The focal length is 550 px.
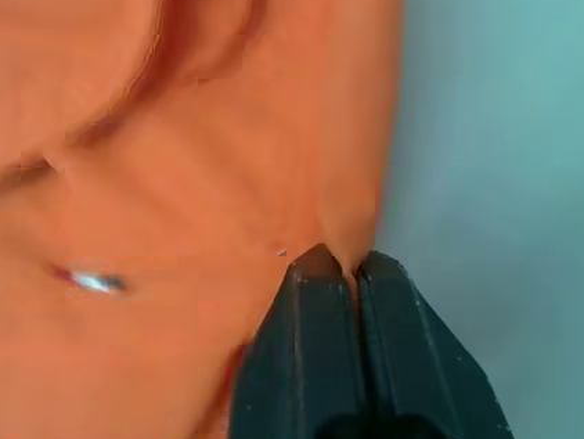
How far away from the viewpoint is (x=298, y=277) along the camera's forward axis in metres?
0.079

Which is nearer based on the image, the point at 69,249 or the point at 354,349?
the point at 354,349

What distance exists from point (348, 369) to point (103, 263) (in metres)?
0.097

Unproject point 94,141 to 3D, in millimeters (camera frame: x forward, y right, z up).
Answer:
(146, -53, 21)

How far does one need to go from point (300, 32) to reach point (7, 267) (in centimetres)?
10.4

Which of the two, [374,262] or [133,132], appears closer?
[374,262]

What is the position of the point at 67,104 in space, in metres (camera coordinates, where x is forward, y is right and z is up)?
(0.149, -0.062, 0.032)

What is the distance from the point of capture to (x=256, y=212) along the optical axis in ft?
0.403

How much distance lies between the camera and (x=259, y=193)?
0.409ft

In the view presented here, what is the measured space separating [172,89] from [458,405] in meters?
0.109

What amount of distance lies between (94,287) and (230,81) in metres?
0.065

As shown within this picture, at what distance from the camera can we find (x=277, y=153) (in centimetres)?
12.6

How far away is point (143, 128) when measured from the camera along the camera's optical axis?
14.2cm

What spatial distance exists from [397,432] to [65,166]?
0.119 metres

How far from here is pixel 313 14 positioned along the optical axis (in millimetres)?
125

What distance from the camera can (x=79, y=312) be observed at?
14.5 centimetres

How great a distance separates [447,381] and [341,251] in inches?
1.12

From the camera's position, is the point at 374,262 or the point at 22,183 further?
the point at 22,183

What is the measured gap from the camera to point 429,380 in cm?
6.3

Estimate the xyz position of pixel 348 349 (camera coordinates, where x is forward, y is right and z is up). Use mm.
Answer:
(66, 7, -16)

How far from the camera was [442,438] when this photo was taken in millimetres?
58
